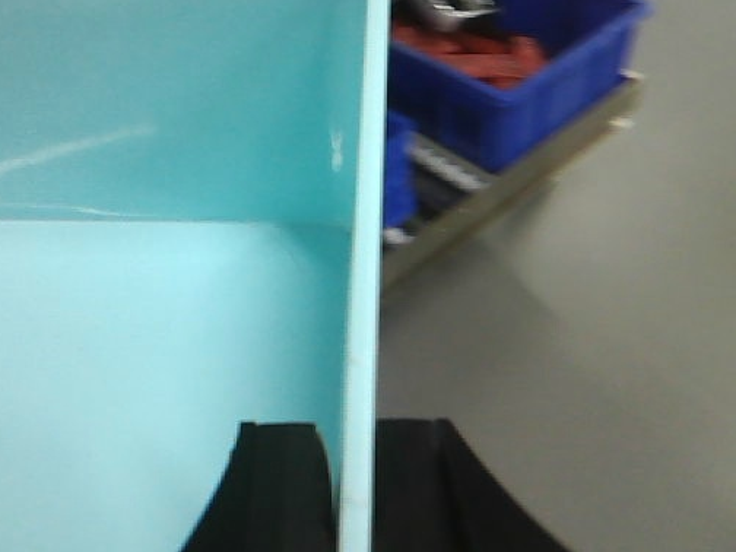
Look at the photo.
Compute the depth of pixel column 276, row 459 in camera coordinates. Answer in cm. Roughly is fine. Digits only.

10

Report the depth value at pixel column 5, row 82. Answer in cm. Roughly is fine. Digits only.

17

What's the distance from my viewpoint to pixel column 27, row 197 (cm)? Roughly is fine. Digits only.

21

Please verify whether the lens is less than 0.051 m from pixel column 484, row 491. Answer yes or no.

No

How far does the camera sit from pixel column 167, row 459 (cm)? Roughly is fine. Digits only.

22

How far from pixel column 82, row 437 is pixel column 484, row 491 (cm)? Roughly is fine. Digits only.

17

